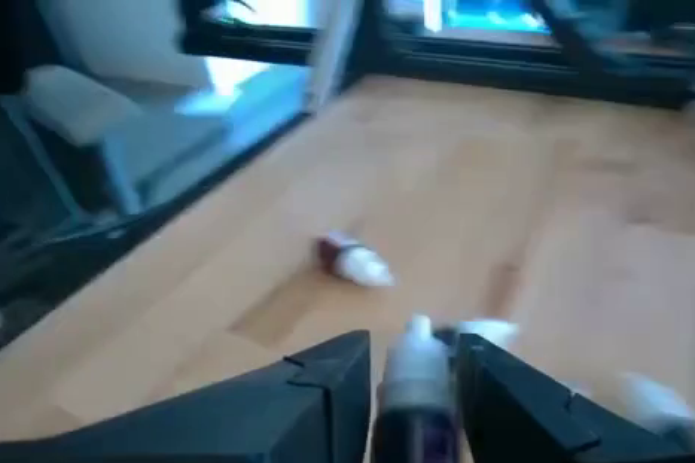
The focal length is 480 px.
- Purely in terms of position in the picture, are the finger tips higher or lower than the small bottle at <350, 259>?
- lower
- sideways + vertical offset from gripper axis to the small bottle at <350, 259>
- left: 2.3 centimetres, down: 3.1 centimetres
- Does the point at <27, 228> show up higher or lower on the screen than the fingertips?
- higher
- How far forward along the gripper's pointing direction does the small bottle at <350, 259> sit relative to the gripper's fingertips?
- 15.0 centimetres
